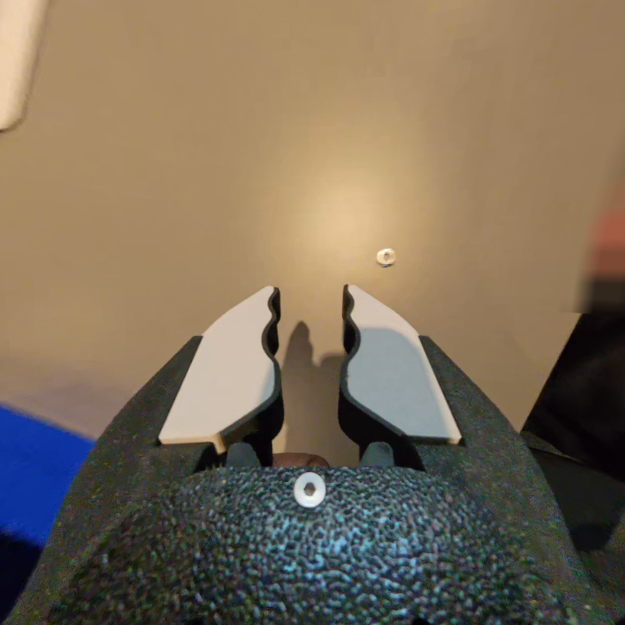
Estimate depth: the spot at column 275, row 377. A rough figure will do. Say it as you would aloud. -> eight centimetres
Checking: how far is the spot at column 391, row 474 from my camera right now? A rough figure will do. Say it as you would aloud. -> five centimetres
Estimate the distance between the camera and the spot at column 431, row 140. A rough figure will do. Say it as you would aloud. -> twenty-two centimetres
